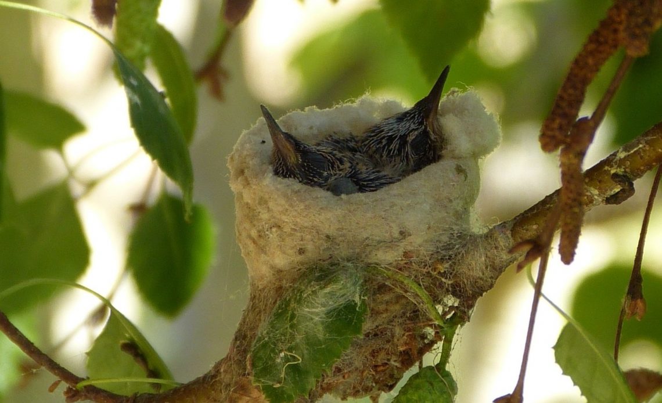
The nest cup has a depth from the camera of 17 cm.
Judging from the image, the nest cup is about 5 cm long.
